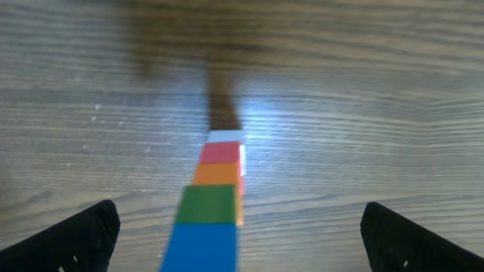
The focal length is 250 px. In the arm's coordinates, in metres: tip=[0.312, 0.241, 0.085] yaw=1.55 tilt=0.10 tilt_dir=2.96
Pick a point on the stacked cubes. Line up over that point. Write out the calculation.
Stacked cubes: at (215, 200)
Going straight down, the gripper lands at: (241, 169)
Offset right in the image ≈ -0.012 m
Offset up in the image ≈ -0.003 m
Image right, in the arm's axes = (cos(yaw), sin(yaw)) = (cos(1.55), sin(1.55)) = (0.021, 1.000)
Image up, in the arm's axes = (-sin(yaw), cos(yaw)) = (-1.000, 0.021)
Move = offset right × image right + offset up × image up = -0.012 × (0.021, 1.000) + (-0.003) × (-1.000, 0.021) = (0.003, -0.012) m
Target = tip + move = (0.312, 0.241) + (0.003, -0.012) = (0.315, 0.229) m
Length of the move = √(0.003² + (-0.012)²) = 0.012 m
Already lined up (within 0.02 m)? 0.012 < 0.02, so yes
